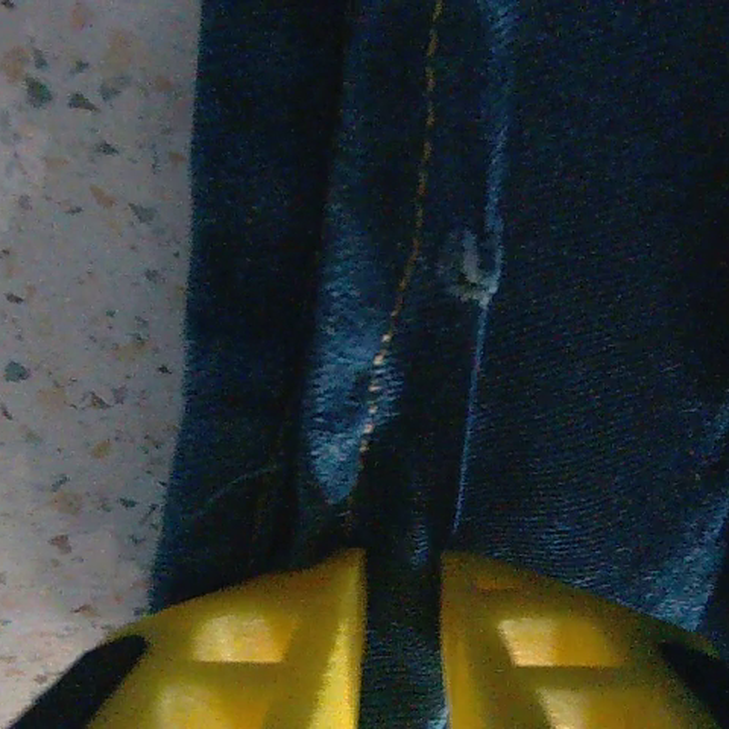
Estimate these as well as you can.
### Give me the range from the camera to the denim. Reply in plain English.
Measured from the camera, the denim is 3.4 inches away.

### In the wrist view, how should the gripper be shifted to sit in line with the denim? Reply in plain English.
Pointing the fingers straight at the denim calls for a shift of 0.7 inches right and 1.6 inches up.

